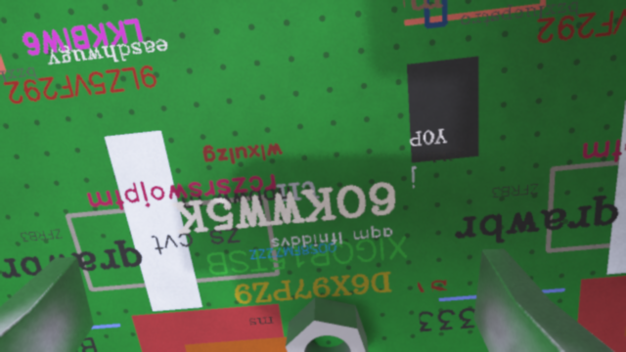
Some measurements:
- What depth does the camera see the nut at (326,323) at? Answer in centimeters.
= 16.1
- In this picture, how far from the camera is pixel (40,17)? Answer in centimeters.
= 14.2
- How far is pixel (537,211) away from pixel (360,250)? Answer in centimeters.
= 6.0
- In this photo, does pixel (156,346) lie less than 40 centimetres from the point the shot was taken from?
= Yes.
